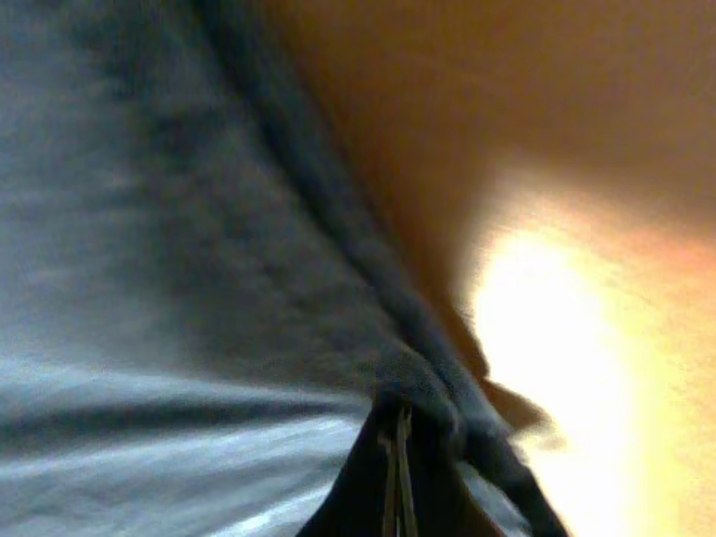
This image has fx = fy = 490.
Q: What's the z-distance of the spot at x=549, y=343 from the camera?
A: 8.3 centimetres
Q: Do you think the spot at x=340, y=484 or the spot at x=133, y=325 is closer to the camera?
A: The spot at x=340, y=484
Q: What distance is the spot at x=251, y=495 from the camera at?
A: 12.3 centimetres
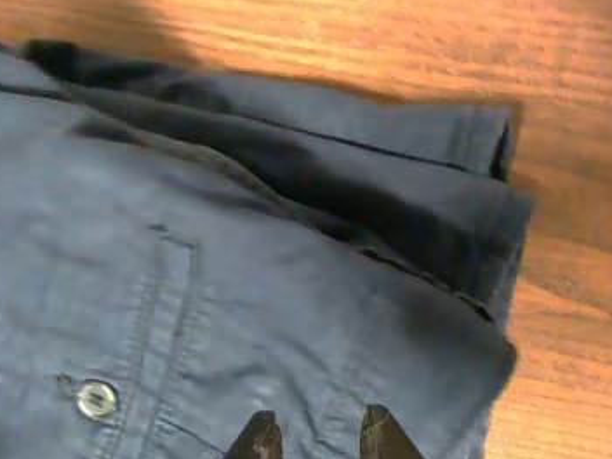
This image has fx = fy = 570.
Q: What's the z-distance of the spot at x=113, y=319 from the camera?
A: 20.7 centimetres
Q: What distance is the spot at x=223, y=119 from the camera at?
A: 23.4 centimetres
